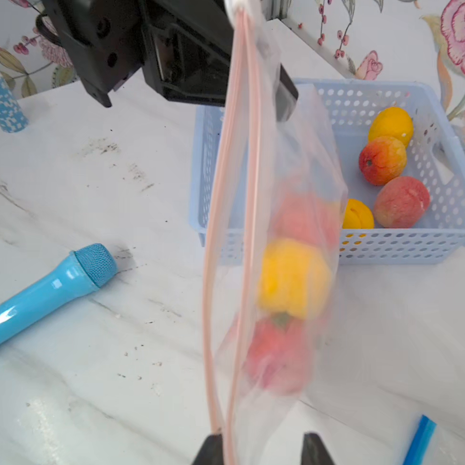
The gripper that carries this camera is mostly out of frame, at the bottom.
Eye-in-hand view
The horizontal offset in the image from the tool tip to the pale blue perforated basket seen at <456, 218> is 25 cm right.
For the jaws to reach the peach seen at <383, 157>, they need to travel 17 cm right, 2 cm up and 40 cm forward.
In this image, the depth of the pale blue perforated basket seen at <456, 218> is roughly 41 cm.
